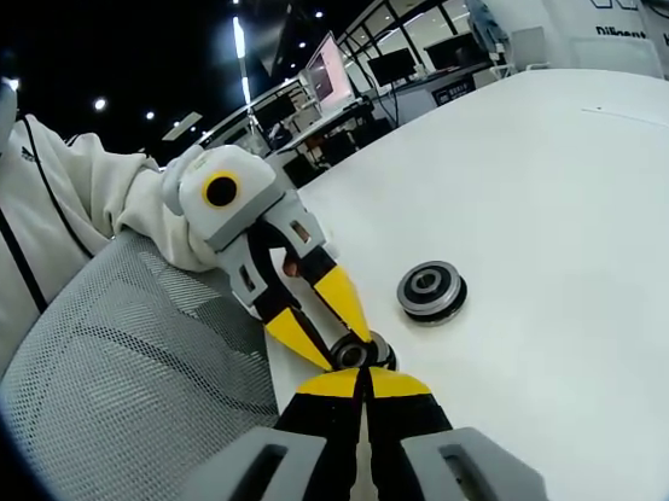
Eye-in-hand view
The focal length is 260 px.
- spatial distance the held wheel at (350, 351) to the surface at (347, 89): 72.8 cm.
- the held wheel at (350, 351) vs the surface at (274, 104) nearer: The held wheel at (350, 351).
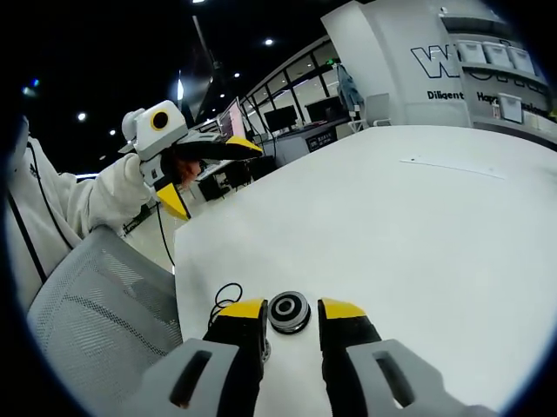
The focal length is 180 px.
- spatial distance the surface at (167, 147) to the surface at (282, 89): 457.6 cm.
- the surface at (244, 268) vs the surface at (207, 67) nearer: The surface at (244, 268).
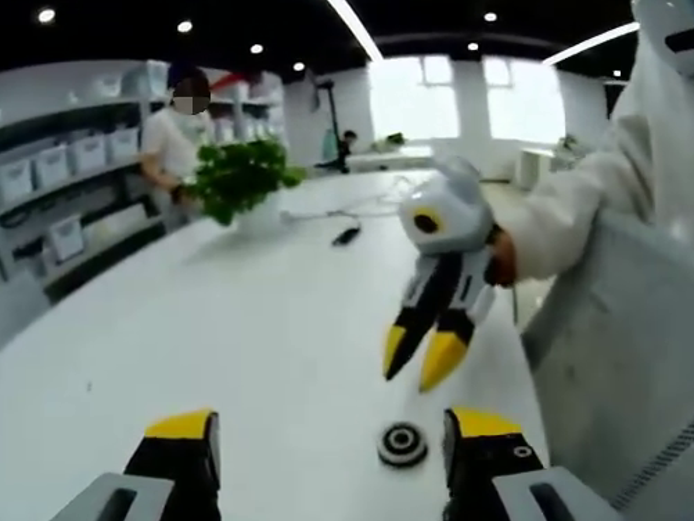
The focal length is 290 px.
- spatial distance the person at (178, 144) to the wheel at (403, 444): 160.0 cm.
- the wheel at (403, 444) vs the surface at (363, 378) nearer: The wheel at (403, 444).
